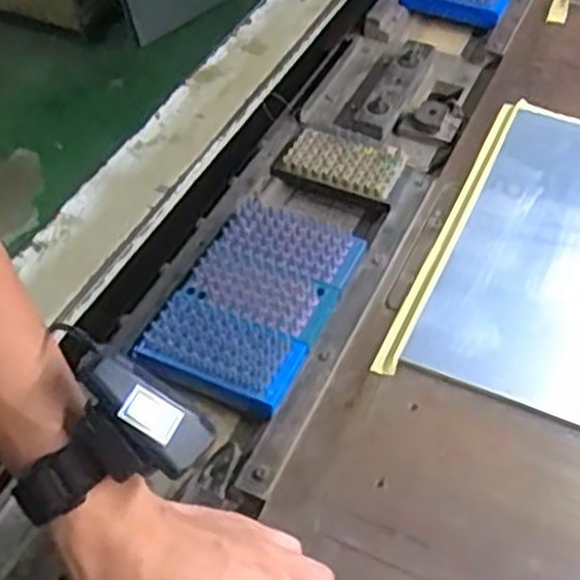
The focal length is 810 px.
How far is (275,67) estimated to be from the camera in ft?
2.517

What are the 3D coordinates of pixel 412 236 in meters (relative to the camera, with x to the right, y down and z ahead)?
(0.105, -0.046, 0.691)

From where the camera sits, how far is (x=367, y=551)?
20.63 inches

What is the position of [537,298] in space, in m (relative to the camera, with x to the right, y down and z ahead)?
(0.196, 0.007, 0.634)

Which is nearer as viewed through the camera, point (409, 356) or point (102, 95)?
point (409, 356)

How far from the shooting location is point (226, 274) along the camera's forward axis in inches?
25.51

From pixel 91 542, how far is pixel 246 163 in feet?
1.368

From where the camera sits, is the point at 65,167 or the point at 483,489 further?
the point at 65,167

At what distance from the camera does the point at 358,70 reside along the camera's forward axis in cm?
89.9

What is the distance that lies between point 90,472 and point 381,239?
0.357m

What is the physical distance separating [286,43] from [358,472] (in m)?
0.426

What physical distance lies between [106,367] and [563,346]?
35.7 cm

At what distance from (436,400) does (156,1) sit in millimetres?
1751

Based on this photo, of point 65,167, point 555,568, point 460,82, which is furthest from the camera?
point 65,167

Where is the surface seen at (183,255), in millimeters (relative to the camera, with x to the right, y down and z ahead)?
(-86, -29, 680)

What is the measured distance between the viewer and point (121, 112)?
205.2 cm

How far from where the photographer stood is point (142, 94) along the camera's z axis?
2.050 meters

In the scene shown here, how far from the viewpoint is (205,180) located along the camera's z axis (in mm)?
752

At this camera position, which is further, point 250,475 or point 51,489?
point 250,475

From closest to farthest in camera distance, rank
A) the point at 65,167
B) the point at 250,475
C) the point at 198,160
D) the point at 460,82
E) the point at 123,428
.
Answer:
the point at 123,428
the point at 250,475
the point at 198,160
the point at 460,82
the point at 65,167

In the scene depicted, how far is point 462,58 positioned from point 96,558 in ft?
2.249

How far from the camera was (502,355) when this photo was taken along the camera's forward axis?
0.604 metres

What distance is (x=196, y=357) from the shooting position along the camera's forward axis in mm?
600
